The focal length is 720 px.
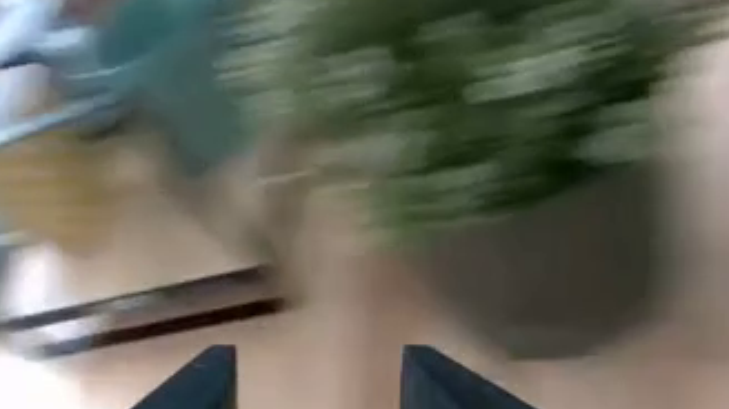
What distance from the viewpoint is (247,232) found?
1.378 ft

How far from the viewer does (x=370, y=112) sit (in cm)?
24.3

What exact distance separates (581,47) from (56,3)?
416 mm

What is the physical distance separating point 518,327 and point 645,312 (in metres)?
0.064

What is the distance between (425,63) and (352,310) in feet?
0.680

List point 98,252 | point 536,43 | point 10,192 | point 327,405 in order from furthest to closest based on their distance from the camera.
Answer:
point 98,252 > point 10,192 > point 327,405 > point 536,43

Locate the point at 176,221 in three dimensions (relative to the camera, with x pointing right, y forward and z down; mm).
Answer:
(-121, 450, 11)

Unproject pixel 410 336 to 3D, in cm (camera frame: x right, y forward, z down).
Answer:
(2.3, 38.8, 7.1)

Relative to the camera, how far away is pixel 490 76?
0.221 meters

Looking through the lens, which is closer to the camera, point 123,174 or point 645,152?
point 645,152

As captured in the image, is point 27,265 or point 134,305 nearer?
point 134,305

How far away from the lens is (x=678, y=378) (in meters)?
0.327

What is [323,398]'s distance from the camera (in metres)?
0.380

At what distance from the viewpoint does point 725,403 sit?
1.032 ft

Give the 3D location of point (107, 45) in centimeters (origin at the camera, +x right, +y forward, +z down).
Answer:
(-16.4, 44.9, -10.2)

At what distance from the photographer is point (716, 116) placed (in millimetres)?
413

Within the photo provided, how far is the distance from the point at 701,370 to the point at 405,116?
18.4cm

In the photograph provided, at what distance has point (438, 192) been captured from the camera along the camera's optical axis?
24.5 cm

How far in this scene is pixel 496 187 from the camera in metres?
0.246

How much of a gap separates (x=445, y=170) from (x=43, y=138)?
0.928 feet

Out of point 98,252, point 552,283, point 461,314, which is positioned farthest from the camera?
point 98,252

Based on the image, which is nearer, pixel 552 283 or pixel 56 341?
pixel 552 283

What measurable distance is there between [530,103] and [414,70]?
3.8 cm
